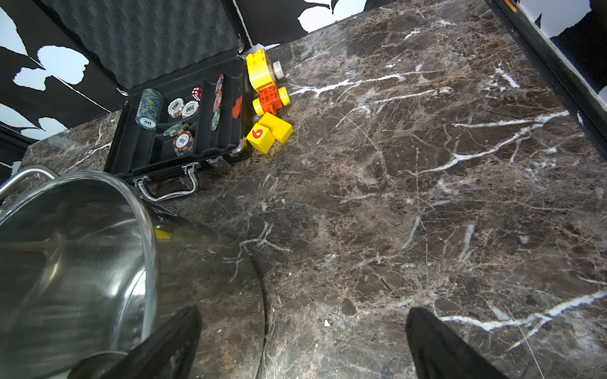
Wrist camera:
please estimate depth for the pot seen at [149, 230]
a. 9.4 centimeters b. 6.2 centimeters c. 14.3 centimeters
c.
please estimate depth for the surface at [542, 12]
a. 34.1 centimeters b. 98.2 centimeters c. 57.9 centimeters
a.
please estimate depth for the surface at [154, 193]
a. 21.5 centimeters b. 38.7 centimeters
b.
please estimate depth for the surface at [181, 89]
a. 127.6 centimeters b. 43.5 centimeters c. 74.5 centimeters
b.
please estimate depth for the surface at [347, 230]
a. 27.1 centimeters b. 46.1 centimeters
a.
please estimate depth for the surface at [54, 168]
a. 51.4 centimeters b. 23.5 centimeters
a.
